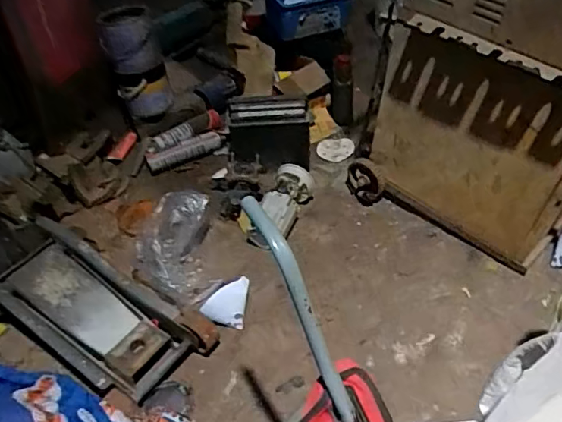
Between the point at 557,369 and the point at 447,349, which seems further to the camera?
the point at 447,349

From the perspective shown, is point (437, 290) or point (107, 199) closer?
point (437, 290)

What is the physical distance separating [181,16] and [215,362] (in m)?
1.695

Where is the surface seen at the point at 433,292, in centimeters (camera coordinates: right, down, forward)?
(35.7, 19.1, 117.1)

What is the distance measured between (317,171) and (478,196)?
49.2 centimetres

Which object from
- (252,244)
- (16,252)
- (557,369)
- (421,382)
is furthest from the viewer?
(252,244)

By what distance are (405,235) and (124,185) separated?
0.842m

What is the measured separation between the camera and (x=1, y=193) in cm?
150.4

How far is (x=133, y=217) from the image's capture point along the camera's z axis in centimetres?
142.1

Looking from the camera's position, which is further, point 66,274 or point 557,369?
point 66,274

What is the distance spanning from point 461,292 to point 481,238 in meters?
0.150

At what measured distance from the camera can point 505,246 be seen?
3.856ft

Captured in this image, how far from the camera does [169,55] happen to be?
2217 millimetres

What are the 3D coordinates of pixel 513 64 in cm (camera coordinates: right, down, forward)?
(42.8, -27.0, 92.0)

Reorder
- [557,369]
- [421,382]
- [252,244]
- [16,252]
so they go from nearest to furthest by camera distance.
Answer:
[557,369]
[421,382]
[16,252]
[252,244]

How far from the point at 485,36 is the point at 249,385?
0.825 metres

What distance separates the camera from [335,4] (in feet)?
5.270

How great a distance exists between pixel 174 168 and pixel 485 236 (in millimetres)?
924

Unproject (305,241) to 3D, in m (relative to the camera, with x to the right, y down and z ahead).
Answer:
(0.064, 0.081, 1.326)

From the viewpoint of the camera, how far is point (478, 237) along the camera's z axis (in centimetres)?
122.1

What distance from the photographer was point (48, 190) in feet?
4.681

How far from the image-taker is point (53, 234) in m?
1.204

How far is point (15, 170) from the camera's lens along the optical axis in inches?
59.09
